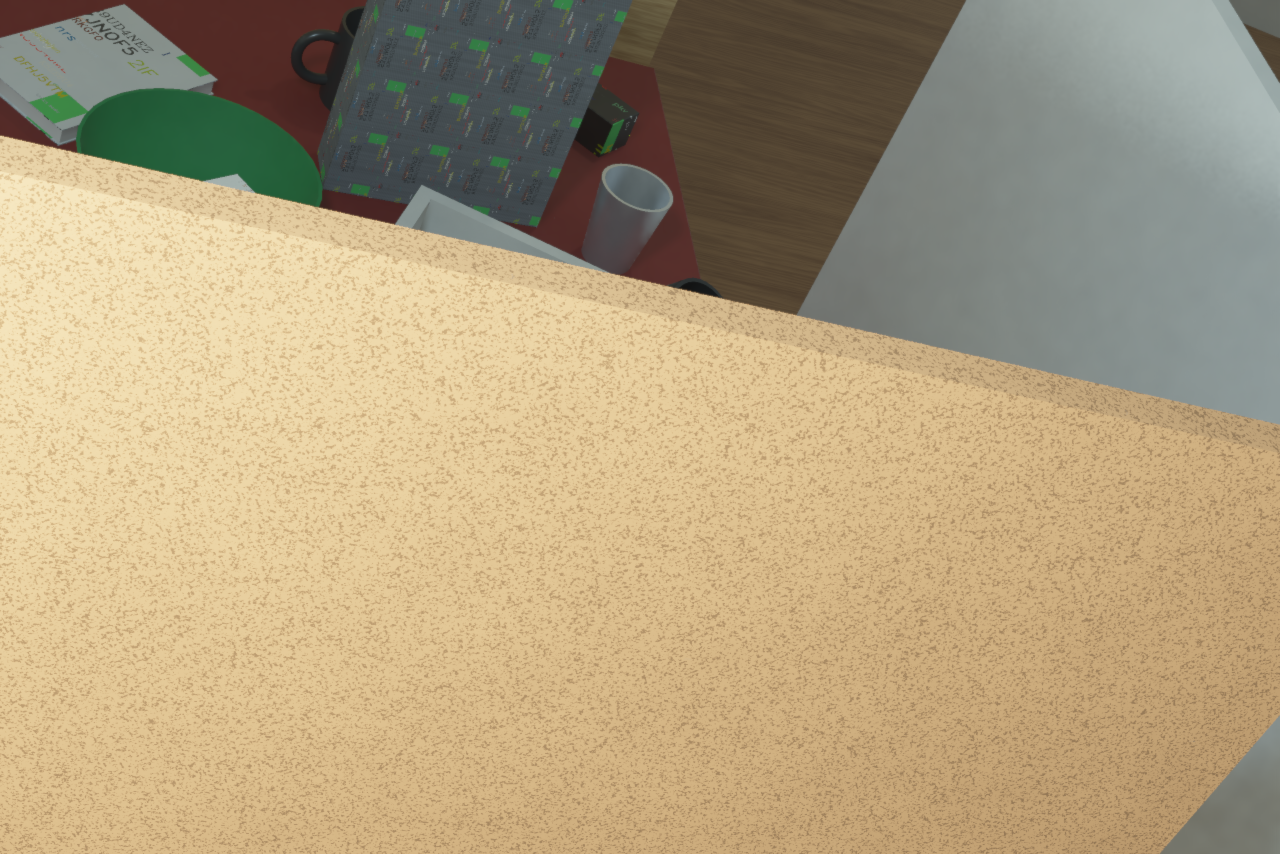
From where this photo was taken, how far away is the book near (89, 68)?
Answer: About 1.71 m.
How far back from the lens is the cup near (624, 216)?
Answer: About 1.75 m.
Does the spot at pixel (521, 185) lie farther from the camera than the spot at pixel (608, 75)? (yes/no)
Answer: No.
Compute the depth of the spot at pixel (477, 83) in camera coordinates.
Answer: About 1.69 m.
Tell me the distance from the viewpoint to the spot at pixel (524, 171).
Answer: About 1.76 m.
